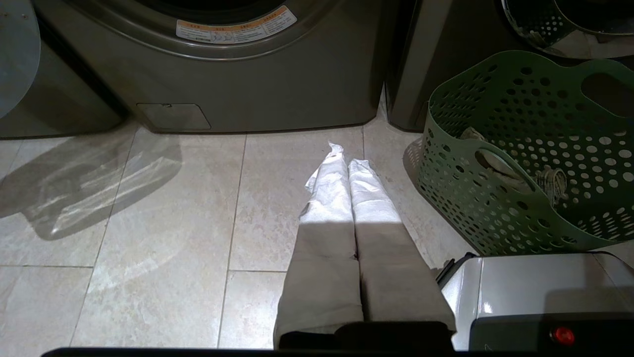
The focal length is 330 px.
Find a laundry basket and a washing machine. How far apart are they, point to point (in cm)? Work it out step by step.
Laundry basket: pixel (516, 98), depth ≈ 68.8 cm
Washing machine: pixel (219, 66), depth ≈ 67.1 cm
Difference across the image ≈ 63.1 cm
Depth difference = 68.8 − 67.1 = 1.7 cm
Distance = √(difference across the image² + depth difference²) = √(63.1² + 1.7²) = 63.1 cm
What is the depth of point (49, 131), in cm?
89.1
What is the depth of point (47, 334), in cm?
72.4
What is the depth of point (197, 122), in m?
0.857
